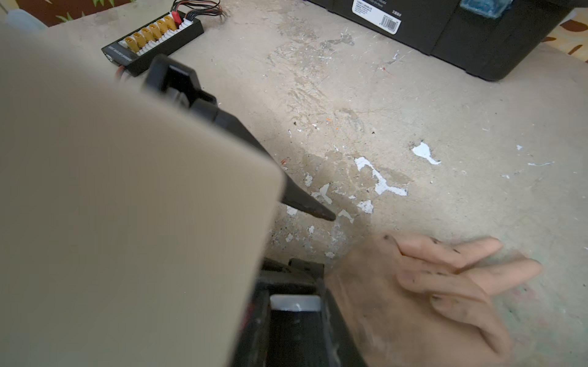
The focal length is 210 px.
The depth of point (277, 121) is 0.26 m.
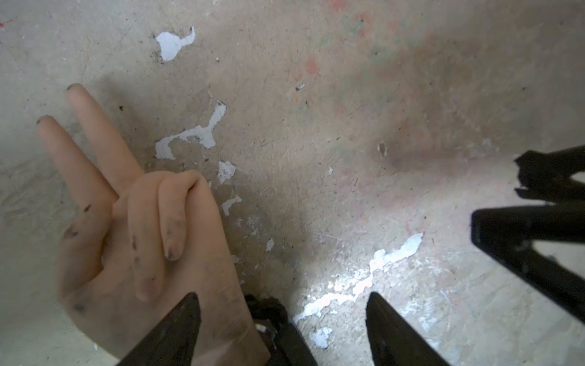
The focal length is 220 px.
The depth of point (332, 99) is 0.16 m.
